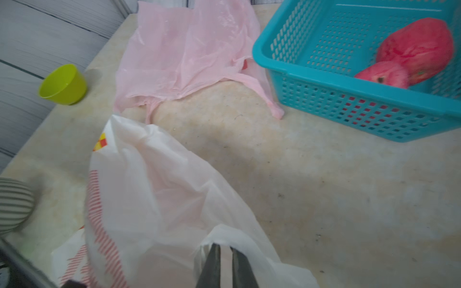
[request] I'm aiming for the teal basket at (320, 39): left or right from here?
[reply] right
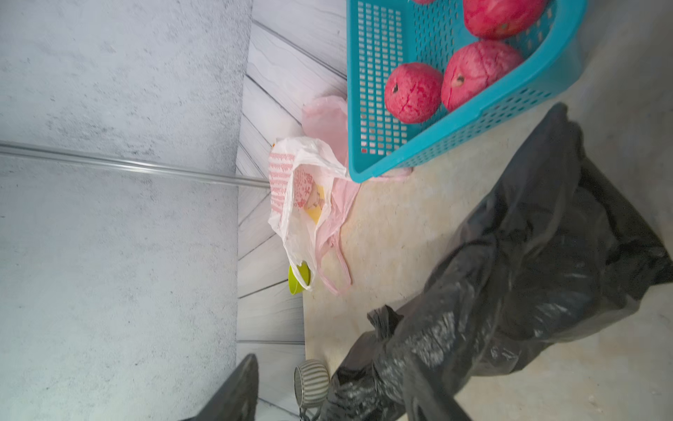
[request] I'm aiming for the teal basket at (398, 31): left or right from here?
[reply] right
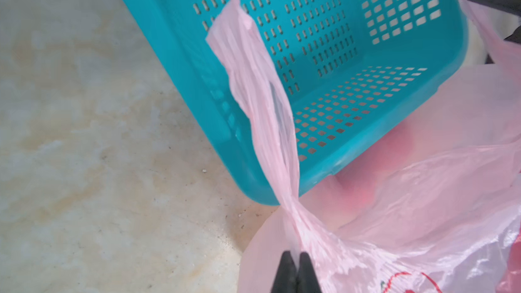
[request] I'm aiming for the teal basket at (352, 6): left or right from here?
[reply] right
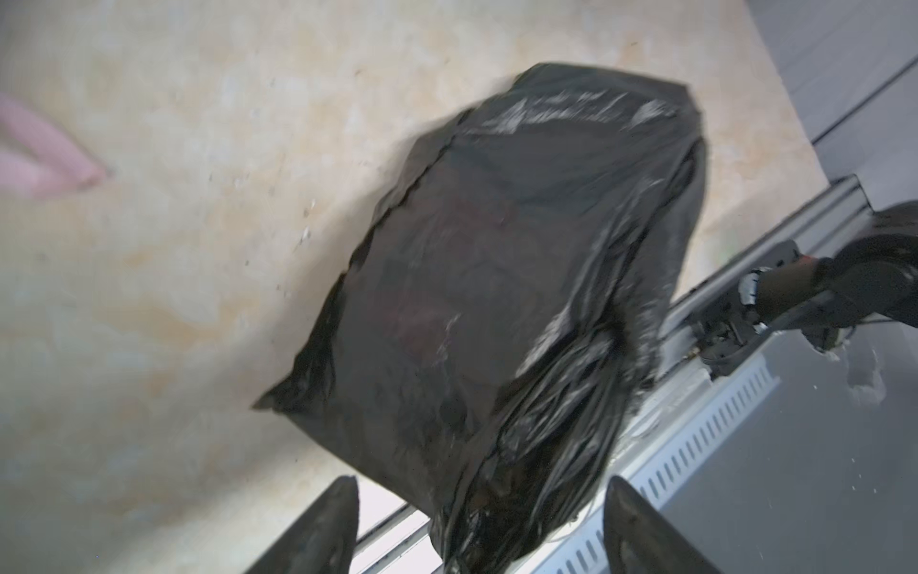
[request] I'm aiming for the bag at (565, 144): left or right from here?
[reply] right
